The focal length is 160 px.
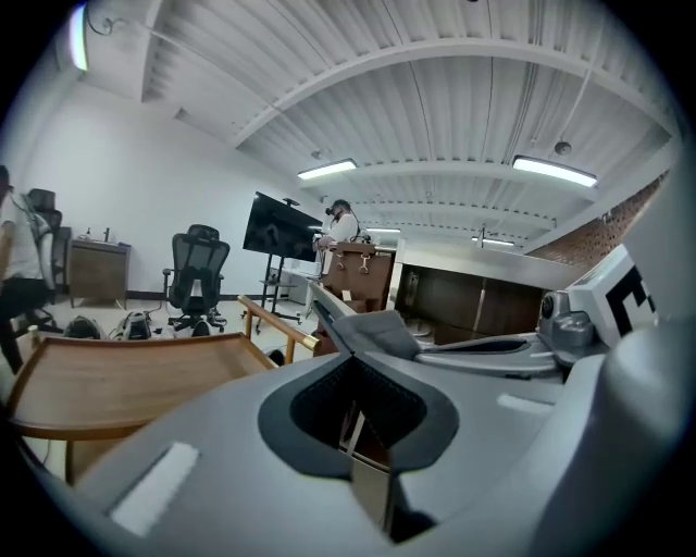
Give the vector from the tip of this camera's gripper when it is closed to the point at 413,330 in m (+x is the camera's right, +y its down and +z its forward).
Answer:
(0.207, 0.130, 0.396)

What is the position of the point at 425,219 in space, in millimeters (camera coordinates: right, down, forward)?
(2241, -1618, 4384)

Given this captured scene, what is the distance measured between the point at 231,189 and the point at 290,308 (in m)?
2.45

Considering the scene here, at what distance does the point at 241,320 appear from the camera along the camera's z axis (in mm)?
2027

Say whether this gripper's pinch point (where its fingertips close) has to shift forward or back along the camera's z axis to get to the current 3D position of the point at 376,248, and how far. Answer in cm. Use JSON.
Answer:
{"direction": "forward", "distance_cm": 42.6}

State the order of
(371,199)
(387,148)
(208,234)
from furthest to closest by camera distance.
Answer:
(371,199) > (387,148) > (208,234)

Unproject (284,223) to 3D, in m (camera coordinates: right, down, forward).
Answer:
(-0.877, -0.700, 2.101)

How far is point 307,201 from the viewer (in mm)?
3830

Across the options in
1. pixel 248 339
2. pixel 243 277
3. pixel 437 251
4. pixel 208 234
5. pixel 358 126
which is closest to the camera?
pixel 437 251

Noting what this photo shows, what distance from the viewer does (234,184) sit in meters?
2.31

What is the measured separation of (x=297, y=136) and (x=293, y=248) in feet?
5.97

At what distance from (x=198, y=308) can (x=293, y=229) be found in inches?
61.20

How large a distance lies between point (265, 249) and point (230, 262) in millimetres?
1165

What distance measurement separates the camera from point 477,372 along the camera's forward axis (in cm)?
7.8

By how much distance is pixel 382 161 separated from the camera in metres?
2.46

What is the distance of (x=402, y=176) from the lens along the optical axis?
2736 millimetres

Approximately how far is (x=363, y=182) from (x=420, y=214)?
6.349ft

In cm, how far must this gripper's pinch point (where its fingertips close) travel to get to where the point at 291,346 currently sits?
33.1

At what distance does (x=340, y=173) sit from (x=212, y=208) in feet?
7.84

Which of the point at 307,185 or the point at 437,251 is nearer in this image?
the point at 437,251

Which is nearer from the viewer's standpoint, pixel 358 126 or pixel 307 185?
pixel 358 126

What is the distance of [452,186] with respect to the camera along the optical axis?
256.9 centimetres

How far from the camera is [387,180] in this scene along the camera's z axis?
295.9 cm

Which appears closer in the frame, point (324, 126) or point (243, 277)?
point (324, 126)

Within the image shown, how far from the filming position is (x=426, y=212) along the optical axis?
12.936 feet

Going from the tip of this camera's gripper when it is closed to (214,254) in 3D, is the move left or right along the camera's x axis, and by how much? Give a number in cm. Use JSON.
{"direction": "left", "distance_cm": 125.1}

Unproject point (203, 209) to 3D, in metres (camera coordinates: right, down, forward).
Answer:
(-2.284, -1.033, 1.990)
